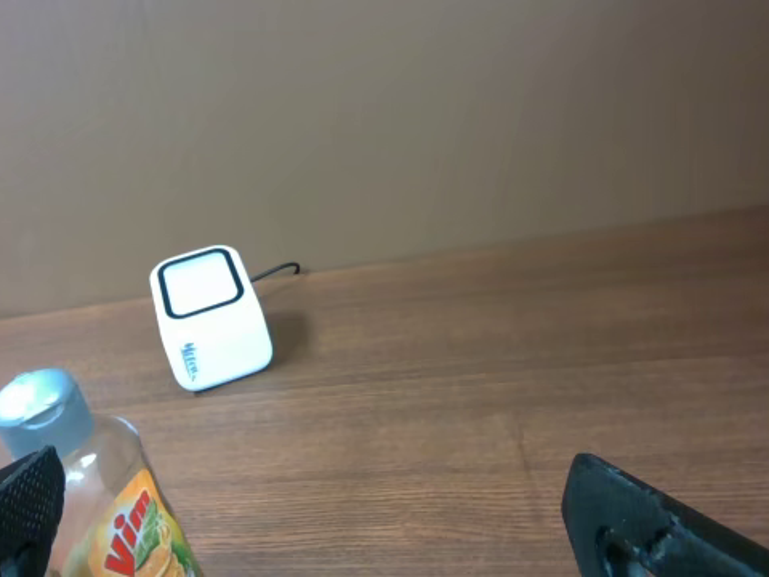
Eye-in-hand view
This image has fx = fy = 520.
From which side should air be blown at the bottle at pixel 120,536 to move it away from the photo's middle, left or right?
Right.
If the gripper always grabs whichever remaining object is closest to the camera, would it grab the bottle at pixel 120,536 earlier than the white barcode scanner?
Yes.
If the bottle at pixel 120,536 were slid left in the camera's view with the gripper held still, would the two get closer?
No.
If rows were numbered upward starting from the bottom edge, which of the white barcode scanner or the bottle at pixel 120,536 would be in a lower-numbered row?
The bottle.
Starting at the camera, which would the arm touch after the longer straight move, the bottle at pixel 120,536 or the white barcode scanner?
The white barcode scanner.
A scanner reads this picture one horizontal line at a time, beginning with the bottom line. Which of the white barcode scanner or the bottle at pixel 120,536 does it reach first?
The bottle.
